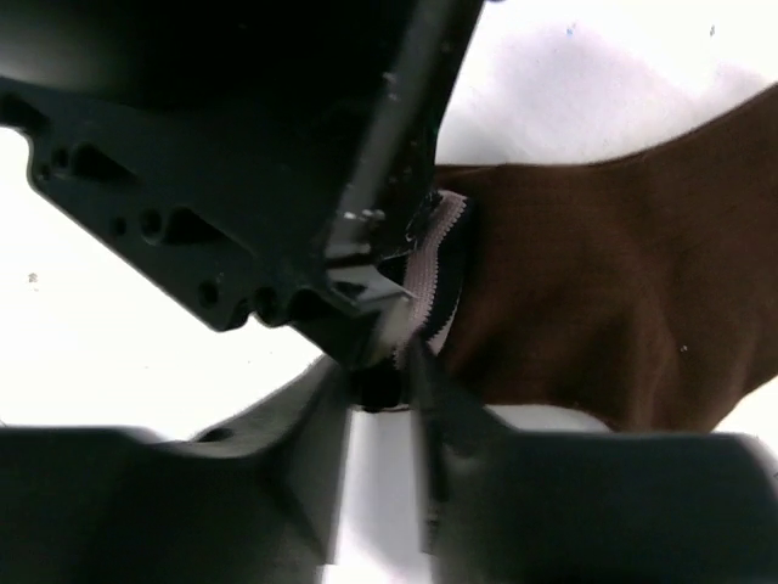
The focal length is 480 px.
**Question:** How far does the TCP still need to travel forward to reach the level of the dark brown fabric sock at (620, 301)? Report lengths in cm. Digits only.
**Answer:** 1.1

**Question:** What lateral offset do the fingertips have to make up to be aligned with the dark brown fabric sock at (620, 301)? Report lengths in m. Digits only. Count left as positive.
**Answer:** -0.074

